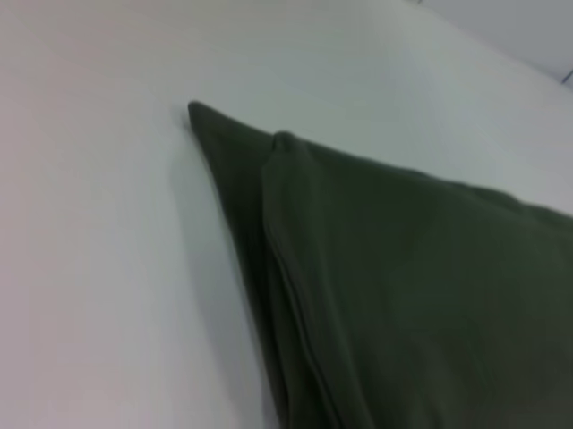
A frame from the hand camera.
> How far away does the point at (346,99) sit from the point where this was shot?
(A) 79.2 cm
(B) 44.8 cm
B
> At what distance from the camera does the point at (424,31) appear?
(A) 45.1 cm
(B) 76.6 cm
B
> Quick one: depth of the point at (237,85)?
(A) 37.0 cm
(B) 98.3 cm
(C) 60.3 cm
A
> What is the distance between the point at (237,85) and the point at (346,99), measured point to point?
(A) 11.4 cm
(B) 5.2 cm
(C) 2.4 cm
(D) 24.9 cm
A
> How far does the point at (88,353) lie from the point of view of this shot?
(A) 18.2 cm
(B) 7.0 cm
(C) 11.3 cm
A
> What is the depth value of the point at (569,202)?
(A) 54.5 cm
(B) 17.6 cm
(C) 30.9 cm
A
> depth of the point at (197,97)
(A) 15.9 cm
(B) 33.2 cm
B
> Based on this photo, what's the distance between the point at (569,202) and the point at (298,120)?
(A) 48.6 cm
(B) 21.6 cm
(C) 32.4 cm
C
